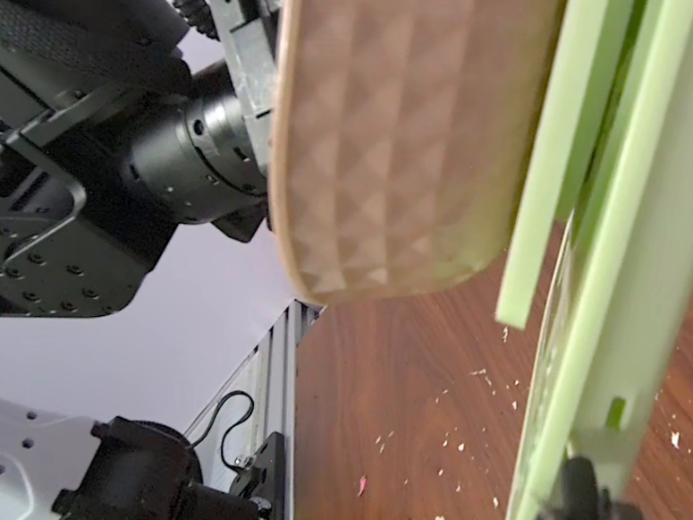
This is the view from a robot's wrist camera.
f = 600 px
Q1. does the spot at column 243, row 45 sit closer to the lens than the spot at column 603, row 285 does
(yes/no)
A1. No

Q2. Of the spot at column 285, row 140 and the spot at column 109, row 62, is the latter farther from the camera? (yes/no)
A2. Yes

Q3. The spot at column 464, row 32 from the spot at column 603, row 285, distance?
A3. 4.1 cm

Q4. Kindly provide the distance between the spot at column 109, row 62 and the spot at column 485, row 381.
A4. 26.5 cm

Q5. Tell me how far it is between the spot at column 654, row 264 and the spot at column 285, row 140.
A5. 5.9 cm

Q6. Give me the depth of the spot at column 485, row 381.
A6. 40.2 cm

